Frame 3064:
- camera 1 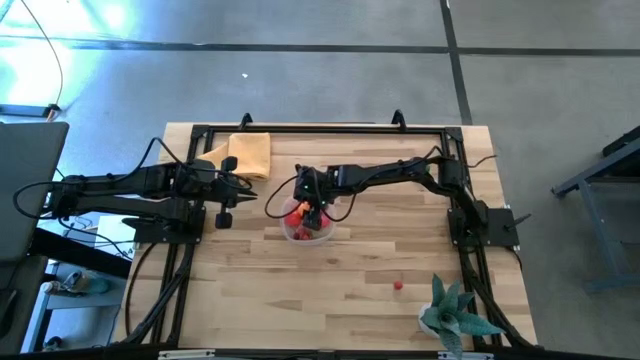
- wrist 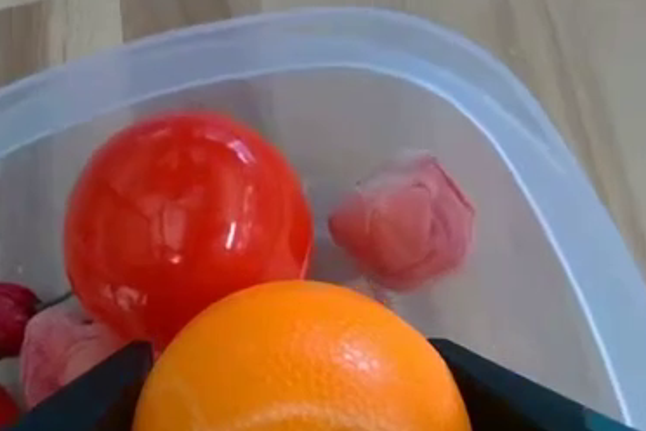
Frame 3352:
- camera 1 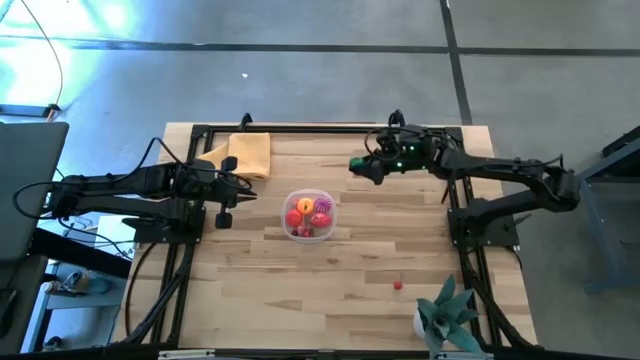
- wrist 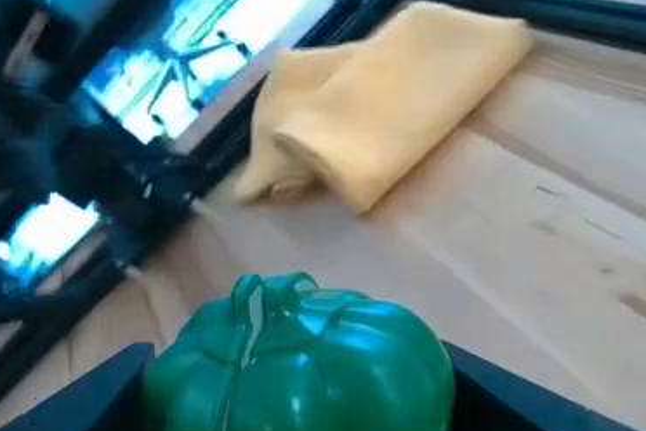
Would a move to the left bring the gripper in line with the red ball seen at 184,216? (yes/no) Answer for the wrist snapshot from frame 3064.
yes
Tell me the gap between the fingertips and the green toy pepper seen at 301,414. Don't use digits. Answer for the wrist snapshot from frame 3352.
three centimetres
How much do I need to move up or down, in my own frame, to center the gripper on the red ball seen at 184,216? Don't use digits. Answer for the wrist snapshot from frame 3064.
three centimetres up
